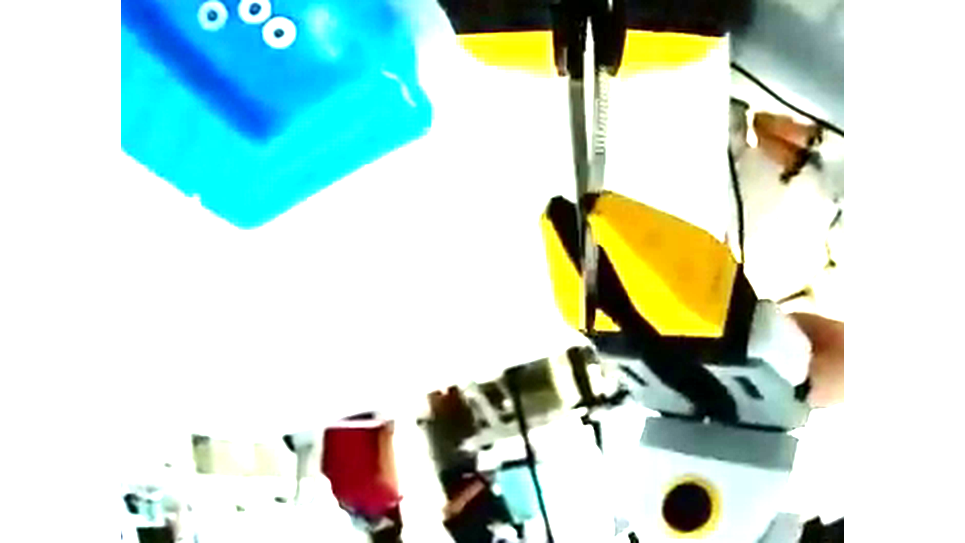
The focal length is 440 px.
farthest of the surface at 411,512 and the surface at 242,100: the surface at 411,512
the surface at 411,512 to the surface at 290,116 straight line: 400.7 cm
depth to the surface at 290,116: 20.8 cm
